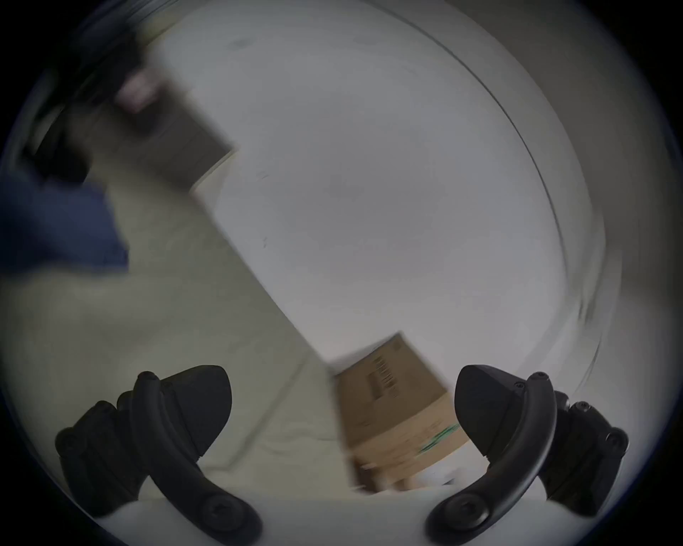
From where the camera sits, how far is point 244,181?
1012 millimetres

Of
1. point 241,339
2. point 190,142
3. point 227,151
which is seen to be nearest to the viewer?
point 241,339

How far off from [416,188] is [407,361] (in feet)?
3.266

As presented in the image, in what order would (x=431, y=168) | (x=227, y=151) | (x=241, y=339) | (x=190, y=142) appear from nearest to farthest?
(x=241, y=339) < (x=190, y=142) < (x=227, y=151) < (x=431, y=168)

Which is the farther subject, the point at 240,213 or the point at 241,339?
the point at 240,213

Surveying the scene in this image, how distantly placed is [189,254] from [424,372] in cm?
105.0

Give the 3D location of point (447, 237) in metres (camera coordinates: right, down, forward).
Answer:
(0.673, -0.225, 1.160)

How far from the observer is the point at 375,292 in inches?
45.78

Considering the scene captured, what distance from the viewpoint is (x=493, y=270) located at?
3.959 feet

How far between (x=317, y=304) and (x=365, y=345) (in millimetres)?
395

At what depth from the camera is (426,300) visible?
3.913 feet

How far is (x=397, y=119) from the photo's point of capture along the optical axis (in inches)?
41.05

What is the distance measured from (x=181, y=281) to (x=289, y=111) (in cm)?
118.0

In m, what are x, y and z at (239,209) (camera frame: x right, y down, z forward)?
(-0.584, -0.366, 1.030)

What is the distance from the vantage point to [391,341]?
3.977 ft

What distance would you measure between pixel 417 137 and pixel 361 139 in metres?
0.389

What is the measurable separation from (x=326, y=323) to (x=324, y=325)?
0.014 meters

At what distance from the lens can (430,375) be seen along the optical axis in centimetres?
77.3

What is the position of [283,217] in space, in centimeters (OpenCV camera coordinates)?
(-32.1, -30.8, 106.3)

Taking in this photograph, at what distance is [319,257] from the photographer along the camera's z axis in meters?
1.109

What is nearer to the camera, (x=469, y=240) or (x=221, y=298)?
(x=221, y=298)

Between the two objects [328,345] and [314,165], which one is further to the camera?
[328,345]

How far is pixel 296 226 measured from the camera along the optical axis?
1077 millimetres
